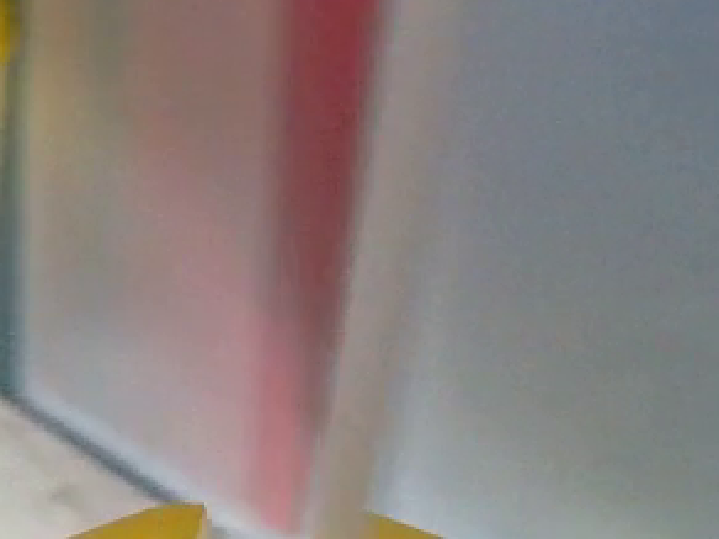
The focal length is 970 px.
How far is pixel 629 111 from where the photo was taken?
0.095 metres

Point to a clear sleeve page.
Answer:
[422, 77]

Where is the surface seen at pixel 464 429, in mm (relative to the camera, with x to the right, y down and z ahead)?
(12, 18, 116)

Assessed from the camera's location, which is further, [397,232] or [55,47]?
[55,47]

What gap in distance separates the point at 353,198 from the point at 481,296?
19mm

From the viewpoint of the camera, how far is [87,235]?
0.486 feet

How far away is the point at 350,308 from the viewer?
0.120 meters

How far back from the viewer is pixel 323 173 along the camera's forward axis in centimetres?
11.7

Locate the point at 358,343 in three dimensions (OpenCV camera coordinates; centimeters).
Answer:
(0.0, 0.9, 12.1)

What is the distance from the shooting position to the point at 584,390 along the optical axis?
0.107 metres

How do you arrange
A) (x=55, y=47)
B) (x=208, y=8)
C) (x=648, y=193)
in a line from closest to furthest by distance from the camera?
1. (x=648, y=193)
2. (x=208, y=8)
3. (x=55, y=47)

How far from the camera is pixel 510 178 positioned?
4.09 inches

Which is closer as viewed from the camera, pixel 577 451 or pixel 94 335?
pixel 577 451

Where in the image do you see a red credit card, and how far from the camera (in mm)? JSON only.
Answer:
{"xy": [323, 126], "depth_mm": 115}

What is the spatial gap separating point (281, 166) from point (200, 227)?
0.059 feet

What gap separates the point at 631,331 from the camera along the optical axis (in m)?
0.102

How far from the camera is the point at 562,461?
11.1 centimetres

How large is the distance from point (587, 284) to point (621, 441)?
0.017m
